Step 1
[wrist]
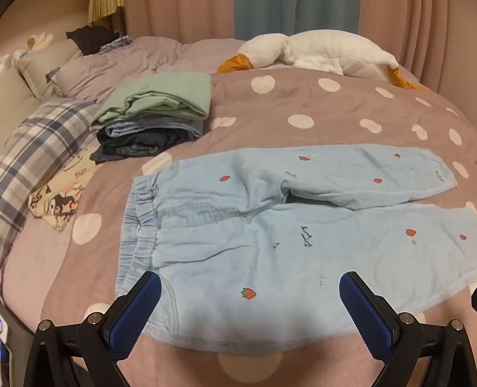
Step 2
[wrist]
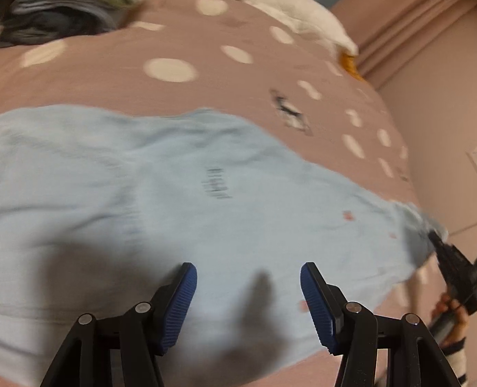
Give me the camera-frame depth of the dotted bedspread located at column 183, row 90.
22.0 centimeters.
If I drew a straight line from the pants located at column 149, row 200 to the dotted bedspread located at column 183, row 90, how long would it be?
15.3 centimeters.
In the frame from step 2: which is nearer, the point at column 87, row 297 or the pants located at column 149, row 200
The point at column 87, row 297.
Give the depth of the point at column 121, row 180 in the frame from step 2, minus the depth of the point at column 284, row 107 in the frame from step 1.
-40.2 centimeters.
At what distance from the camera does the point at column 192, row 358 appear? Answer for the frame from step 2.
9.5 centimeters.
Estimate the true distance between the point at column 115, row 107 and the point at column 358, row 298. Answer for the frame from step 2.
31.4 centimeters.
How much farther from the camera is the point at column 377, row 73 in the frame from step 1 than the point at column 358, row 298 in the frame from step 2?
40.7 centimeters.
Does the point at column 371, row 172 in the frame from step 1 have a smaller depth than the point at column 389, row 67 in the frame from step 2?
Yes.
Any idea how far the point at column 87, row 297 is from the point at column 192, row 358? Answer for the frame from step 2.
7.1 centimeters.
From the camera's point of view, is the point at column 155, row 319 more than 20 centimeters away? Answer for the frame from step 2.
No.
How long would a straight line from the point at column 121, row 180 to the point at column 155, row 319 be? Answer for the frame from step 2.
9.3 centimeters.
